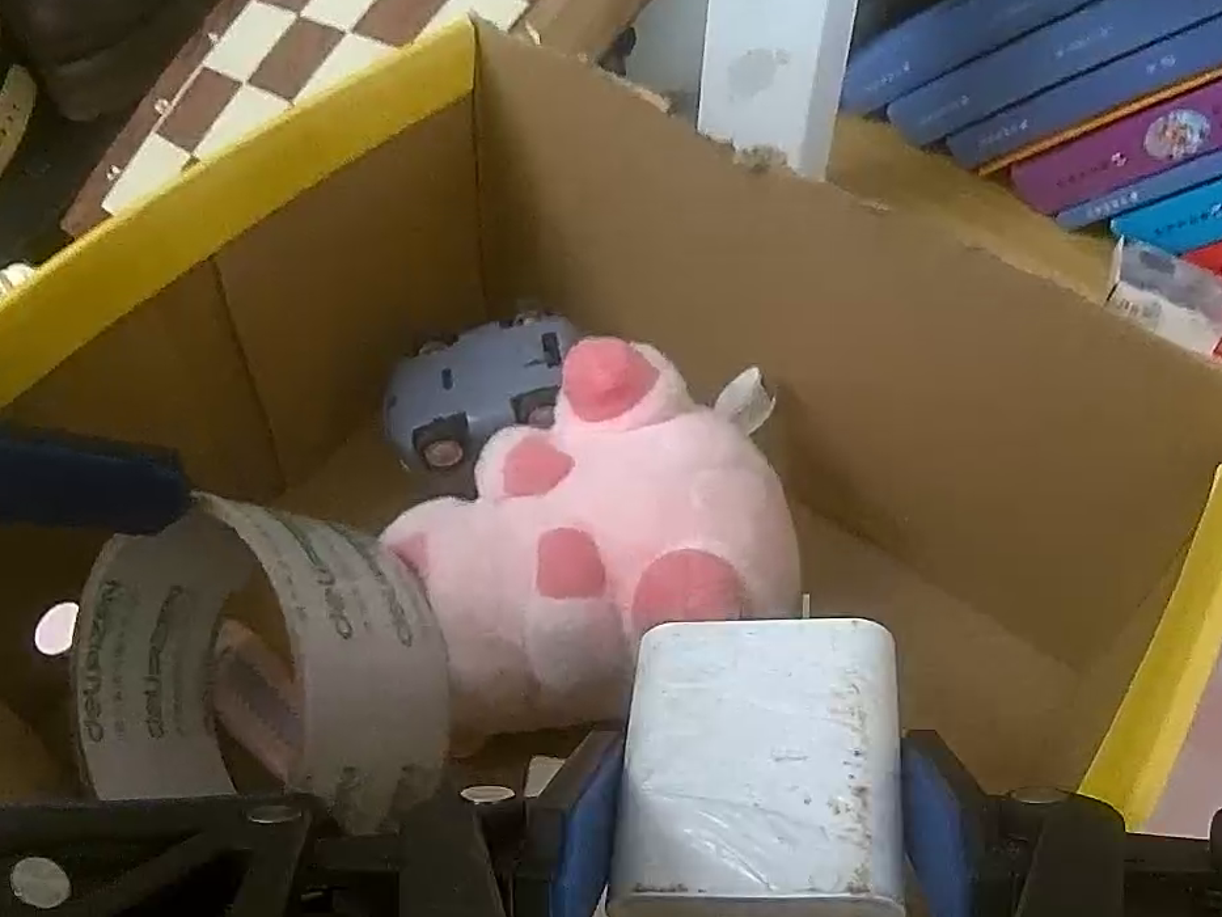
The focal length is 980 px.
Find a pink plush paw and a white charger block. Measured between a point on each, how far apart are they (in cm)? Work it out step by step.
Pink plush paw: at (690, 584), depth ≈ 19.5 cm
White charger block: at (762, 822), depth ≈ 12.7 cm
Gap in the image plane ≈ 3.1 cm
Depth gap = 19.5 − 12.7 = 6.8 cm
Distance = √(gap in the image plane² + depth gap²) = √(3.1² + 6.8²) = 7.5 cm
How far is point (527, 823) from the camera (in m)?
0.11
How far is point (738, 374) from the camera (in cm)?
26.7
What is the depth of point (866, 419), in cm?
25.2
